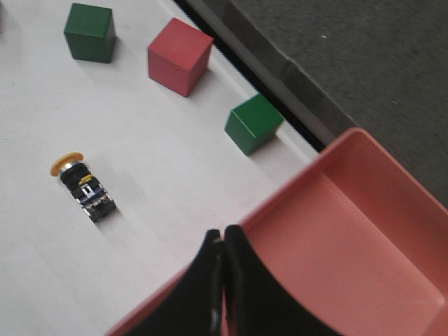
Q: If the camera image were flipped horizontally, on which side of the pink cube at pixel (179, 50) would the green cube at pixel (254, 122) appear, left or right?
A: left
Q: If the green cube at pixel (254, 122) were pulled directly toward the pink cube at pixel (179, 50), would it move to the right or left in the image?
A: left
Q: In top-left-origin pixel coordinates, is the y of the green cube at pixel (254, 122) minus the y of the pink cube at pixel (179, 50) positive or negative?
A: positive
